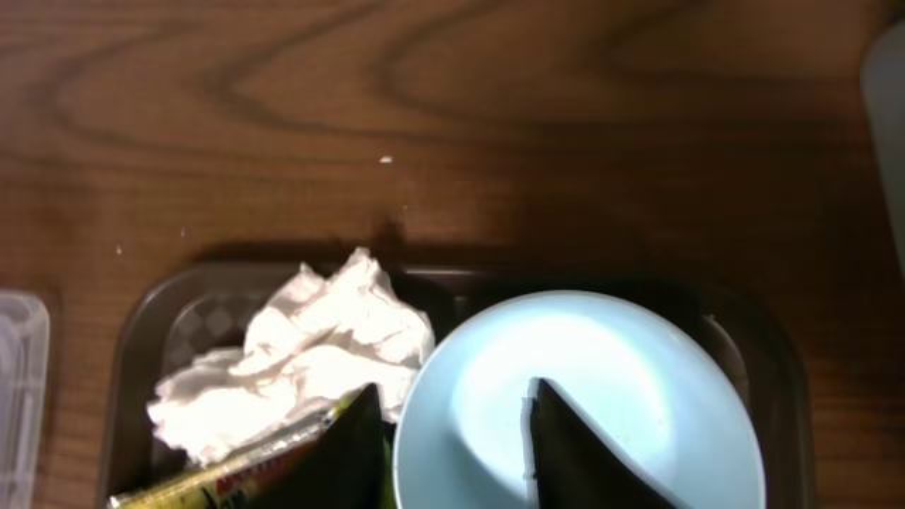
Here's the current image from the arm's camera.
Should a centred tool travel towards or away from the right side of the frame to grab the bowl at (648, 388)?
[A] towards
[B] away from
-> A
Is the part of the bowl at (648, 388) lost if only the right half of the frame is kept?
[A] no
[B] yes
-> A
